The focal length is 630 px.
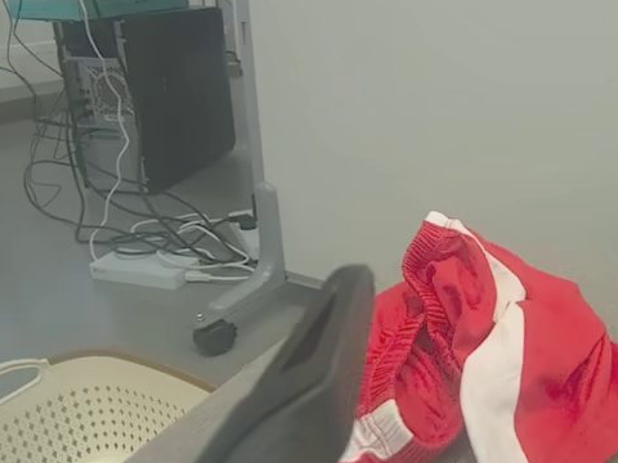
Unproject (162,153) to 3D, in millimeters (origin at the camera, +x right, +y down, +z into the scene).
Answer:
(-377, -211, 1919)

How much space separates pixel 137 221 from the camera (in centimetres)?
172.4

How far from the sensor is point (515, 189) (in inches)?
33.35

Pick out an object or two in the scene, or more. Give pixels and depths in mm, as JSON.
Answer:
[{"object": "basket", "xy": [32, 427], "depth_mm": 849}, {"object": "dark computer tower", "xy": [174, 94], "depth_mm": 1936}, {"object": "garment", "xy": [496, 364], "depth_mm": 311}]

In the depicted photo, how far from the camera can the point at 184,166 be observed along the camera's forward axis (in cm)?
201.4

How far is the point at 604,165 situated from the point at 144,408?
64.8 cm

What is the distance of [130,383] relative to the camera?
86.2 centimetres

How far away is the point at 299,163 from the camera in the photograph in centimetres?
108.9

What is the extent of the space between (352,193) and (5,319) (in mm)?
701

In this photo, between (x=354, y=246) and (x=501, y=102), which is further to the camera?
(x=354, y=246)

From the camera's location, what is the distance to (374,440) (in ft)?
0.955

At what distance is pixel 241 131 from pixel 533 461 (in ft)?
6.768

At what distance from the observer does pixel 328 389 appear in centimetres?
8.1

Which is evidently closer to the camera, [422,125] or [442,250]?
[442,250]

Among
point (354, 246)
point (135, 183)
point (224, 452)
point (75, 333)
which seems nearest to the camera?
point (224, 452)

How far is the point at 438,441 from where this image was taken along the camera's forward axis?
29.2cm

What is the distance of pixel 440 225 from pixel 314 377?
0.990ft

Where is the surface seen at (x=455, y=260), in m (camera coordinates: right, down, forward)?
(0.082, 0.017, 0.359)
